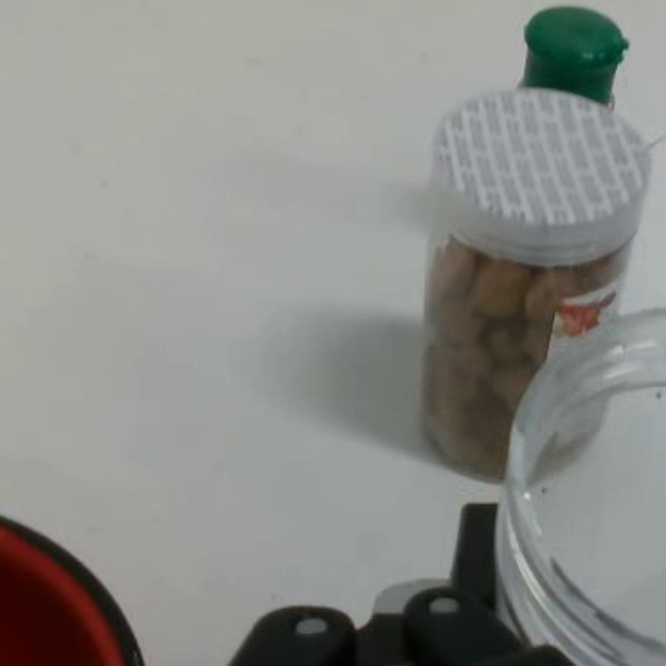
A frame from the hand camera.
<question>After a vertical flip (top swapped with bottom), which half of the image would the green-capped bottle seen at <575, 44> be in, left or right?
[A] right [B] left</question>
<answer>[A]</answer>
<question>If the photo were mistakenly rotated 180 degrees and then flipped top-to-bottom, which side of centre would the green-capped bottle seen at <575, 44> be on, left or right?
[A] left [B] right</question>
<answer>[A]</answer>
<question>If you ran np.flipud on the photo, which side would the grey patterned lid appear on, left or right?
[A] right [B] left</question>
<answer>[A]</answer>
